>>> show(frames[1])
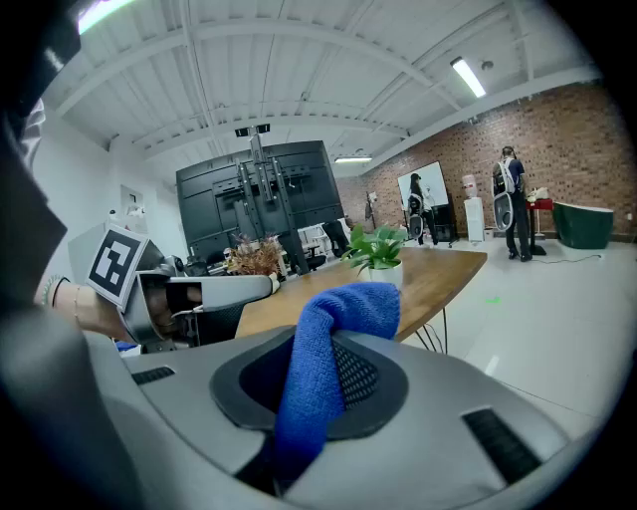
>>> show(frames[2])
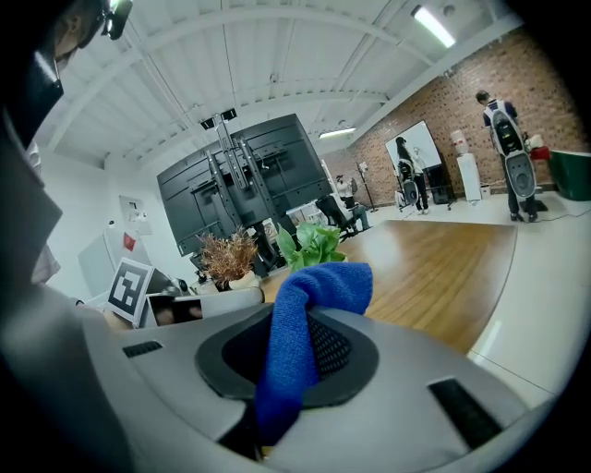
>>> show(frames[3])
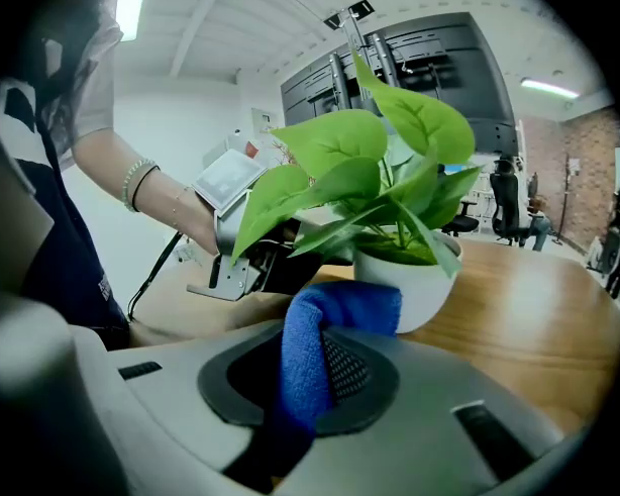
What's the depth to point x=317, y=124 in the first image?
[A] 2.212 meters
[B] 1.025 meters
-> [A]
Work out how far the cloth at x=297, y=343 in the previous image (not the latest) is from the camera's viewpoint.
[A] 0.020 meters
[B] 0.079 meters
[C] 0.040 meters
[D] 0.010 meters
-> [B]
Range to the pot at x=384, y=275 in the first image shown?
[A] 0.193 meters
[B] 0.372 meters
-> [B]
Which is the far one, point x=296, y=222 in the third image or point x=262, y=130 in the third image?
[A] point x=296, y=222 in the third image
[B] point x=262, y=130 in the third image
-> [B]
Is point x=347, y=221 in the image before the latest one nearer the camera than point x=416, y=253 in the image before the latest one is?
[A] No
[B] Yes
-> [A]
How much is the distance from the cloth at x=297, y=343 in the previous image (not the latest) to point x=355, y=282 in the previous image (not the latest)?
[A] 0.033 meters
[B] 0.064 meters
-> [B]
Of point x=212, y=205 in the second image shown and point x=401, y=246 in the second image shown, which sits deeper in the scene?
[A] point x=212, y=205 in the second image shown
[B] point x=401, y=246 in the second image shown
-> [A]
